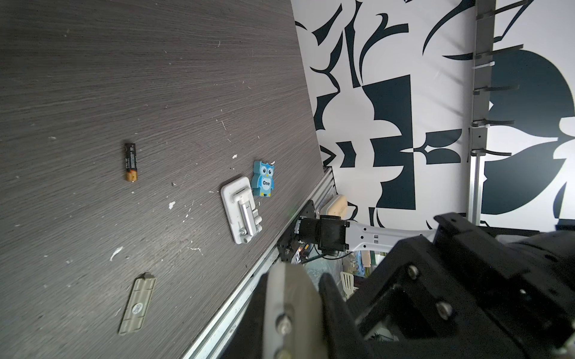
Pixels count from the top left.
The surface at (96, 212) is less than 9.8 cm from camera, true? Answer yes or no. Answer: no
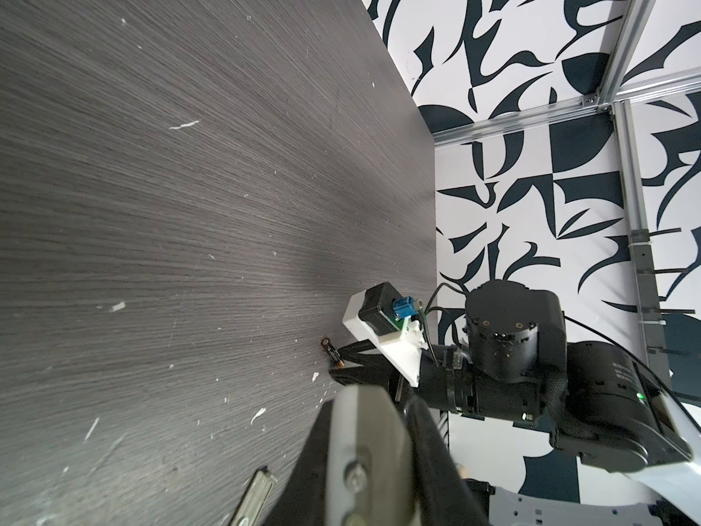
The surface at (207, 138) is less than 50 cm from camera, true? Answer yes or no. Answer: yes
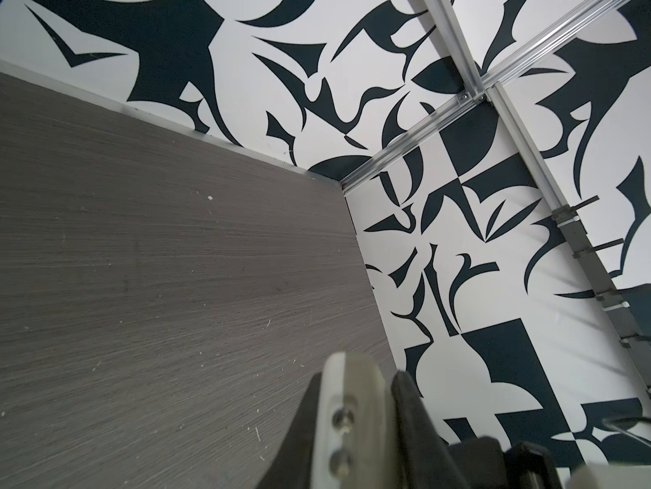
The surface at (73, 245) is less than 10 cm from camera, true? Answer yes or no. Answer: no
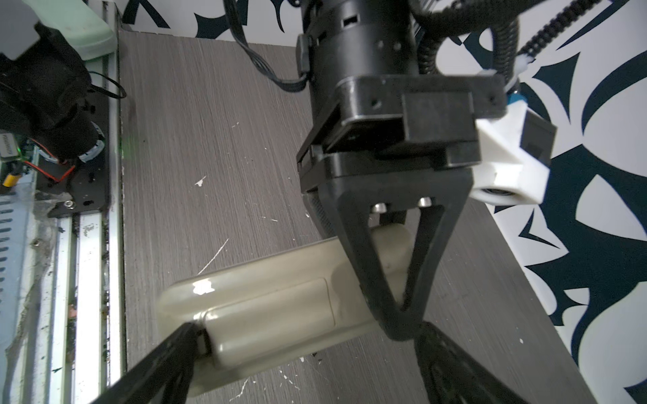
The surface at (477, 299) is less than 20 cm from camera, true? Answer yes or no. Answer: no
